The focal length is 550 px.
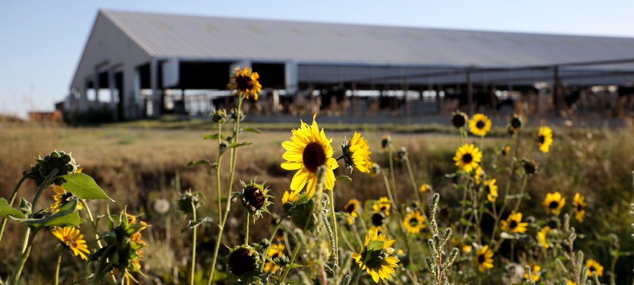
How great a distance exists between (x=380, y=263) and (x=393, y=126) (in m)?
10.2

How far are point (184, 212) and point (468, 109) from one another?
525 inches

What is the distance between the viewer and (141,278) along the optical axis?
11.3ft

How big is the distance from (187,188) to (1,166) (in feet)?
5.91

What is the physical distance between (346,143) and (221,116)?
44cm

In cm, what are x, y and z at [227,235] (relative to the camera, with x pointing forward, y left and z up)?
(400, 65, -68)

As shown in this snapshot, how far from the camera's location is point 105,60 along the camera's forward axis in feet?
92.9

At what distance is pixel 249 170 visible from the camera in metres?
5.41

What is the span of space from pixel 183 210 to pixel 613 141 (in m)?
5.18

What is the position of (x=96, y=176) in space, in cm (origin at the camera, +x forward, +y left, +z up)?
(523, 210, -33)

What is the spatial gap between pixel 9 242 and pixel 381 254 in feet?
12.3

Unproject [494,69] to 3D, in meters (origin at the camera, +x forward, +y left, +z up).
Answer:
(12.64, -4.12, 1.69)

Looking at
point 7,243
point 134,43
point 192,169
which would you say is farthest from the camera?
point 134,43

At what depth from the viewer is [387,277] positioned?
1.02 m

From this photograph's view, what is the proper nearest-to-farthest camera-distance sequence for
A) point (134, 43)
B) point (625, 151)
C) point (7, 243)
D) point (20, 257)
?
point (20, 257) < point (7, 243) < point (625, 151) < point (134, 43)

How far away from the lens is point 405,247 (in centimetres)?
310

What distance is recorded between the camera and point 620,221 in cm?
358

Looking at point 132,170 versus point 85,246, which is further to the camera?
point 132,170

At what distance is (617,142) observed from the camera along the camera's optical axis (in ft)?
17.5

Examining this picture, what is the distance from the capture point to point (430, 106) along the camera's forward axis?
892 inches

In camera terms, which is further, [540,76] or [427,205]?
[540,76]

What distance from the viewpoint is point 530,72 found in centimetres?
2854

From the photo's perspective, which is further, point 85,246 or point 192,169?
point 192,169
